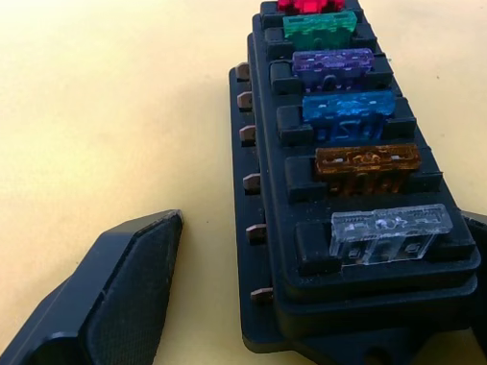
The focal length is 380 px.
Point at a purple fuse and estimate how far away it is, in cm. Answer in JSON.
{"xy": [329, 69], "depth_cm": 9.7}
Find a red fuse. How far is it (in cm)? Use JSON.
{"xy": [319, 0], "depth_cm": 11.6}
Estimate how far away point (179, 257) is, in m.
0.100
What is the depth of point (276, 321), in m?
0.077
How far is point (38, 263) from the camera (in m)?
0.098
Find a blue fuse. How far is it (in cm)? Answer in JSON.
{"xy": [338, 115], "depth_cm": 8.5}
